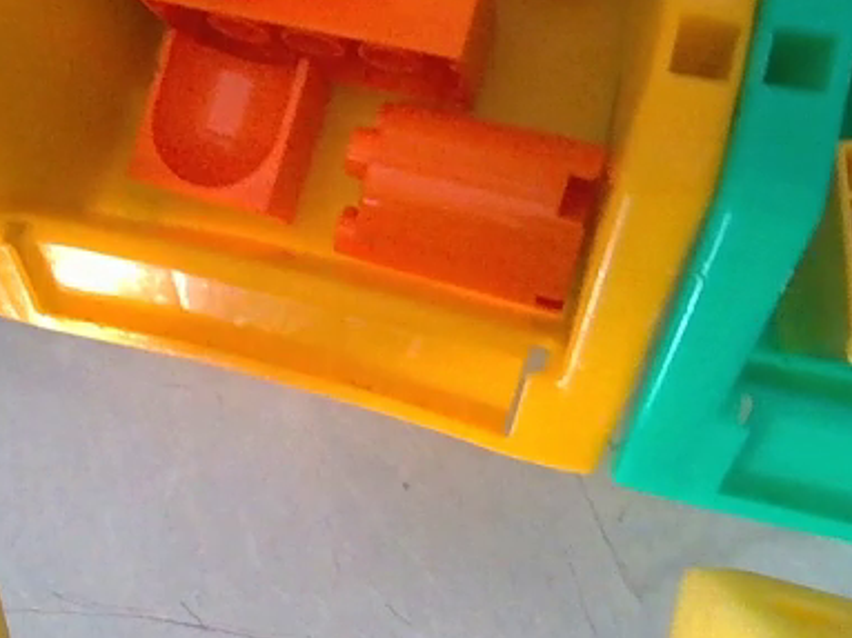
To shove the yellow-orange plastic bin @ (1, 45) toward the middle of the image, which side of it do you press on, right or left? Left
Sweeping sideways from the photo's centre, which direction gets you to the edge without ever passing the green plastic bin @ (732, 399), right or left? Left
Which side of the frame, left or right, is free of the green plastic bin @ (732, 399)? Left
